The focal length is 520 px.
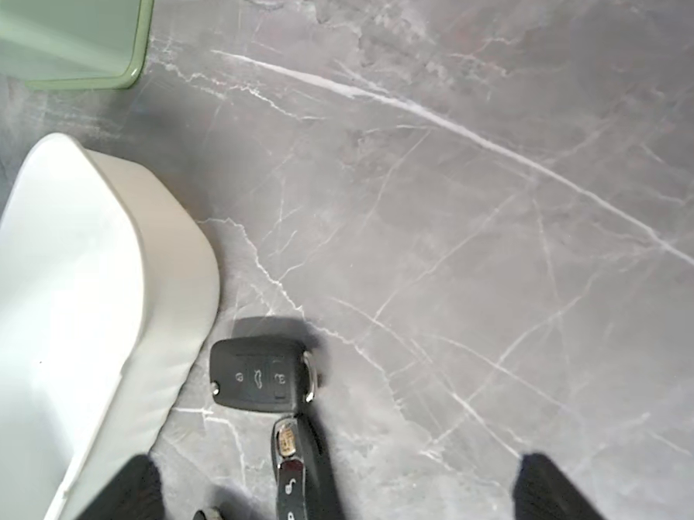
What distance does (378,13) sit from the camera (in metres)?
0.253

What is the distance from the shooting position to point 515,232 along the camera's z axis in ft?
0.715

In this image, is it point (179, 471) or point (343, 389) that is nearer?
point (343, 389)

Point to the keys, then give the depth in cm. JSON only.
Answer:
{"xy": [304, 505], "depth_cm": 25.5}

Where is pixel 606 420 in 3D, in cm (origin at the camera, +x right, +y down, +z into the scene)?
(9.2, 5.2, 20.2)

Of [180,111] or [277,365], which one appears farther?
[180,111]

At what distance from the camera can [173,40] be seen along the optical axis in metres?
0.344

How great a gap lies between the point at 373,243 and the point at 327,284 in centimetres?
3.3

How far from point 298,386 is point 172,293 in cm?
8.4

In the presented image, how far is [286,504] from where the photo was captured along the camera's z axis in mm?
260

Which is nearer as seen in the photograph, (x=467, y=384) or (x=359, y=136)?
(x=467, y=384)

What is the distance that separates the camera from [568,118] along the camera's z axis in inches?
8.10

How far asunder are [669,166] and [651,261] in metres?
0.032

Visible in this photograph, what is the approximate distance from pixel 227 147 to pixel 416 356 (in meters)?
0.161

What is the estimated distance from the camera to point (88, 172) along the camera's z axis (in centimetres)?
30.0

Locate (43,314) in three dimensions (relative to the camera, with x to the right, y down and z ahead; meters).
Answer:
(-0.217, 0.035, 0.369)

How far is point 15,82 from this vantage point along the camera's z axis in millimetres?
483

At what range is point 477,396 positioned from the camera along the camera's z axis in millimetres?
228
